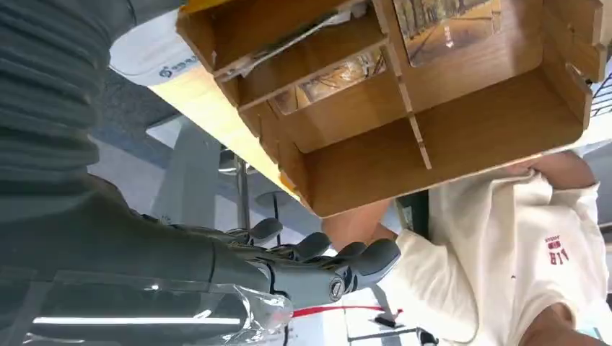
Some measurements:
### box visible?
yes

### Estimate the camera's range to the spot at pixel (472, 149). Measure in meters. No need to be exact. Number only.
0.22

### I'd like the distance from the camera to the spot at pixel (229, 86). Measure in meters. No need to be exact. Number only.
0.19

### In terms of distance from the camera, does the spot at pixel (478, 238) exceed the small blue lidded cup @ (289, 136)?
no small blue lidded cup visible

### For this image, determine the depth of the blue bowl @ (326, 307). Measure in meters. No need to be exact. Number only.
not in this picture

